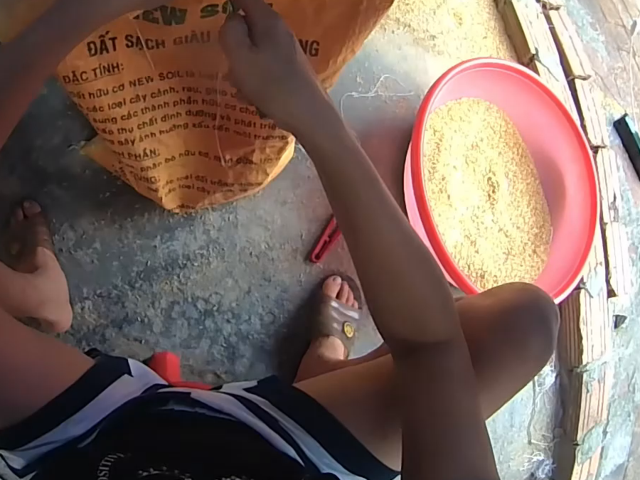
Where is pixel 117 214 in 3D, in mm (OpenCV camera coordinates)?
(-328, -37, 656)

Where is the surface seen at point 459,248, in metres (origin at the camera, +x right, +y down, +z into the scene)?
(0.263, 0.022, 0.794)

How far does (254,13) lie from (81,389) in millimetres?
384

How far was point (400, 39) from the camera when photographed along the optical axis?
86.2 centimetres

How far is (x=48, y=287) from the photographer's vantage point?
52.3 cm

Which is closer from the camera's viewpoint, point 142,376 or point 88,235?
point 142,376

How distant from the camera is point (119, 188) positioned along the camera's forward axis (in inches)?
25.96

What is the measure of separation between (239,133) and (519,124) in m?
0.653

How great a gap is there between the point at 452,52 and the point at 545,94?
0.241 metres

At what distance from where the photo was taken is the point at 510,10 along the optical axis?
3.024 ft

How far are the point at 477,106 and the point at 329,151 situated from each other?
2.191ft

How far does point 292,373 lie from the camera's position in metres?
0.683

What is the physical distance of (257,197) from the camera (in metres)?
0.725

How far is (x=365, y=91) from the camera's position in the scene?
32.24 inches

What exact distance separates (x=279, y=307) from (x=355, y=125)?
361 mm

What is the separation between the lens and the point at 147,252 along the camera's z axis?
0.667 meters

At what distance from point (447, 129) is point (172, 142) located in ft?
1.736

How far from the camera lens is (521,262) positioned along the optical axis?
815mm

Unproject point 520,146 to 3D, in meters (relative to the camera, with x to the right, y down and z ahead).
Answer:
(0.459, -0.183, 0.892)
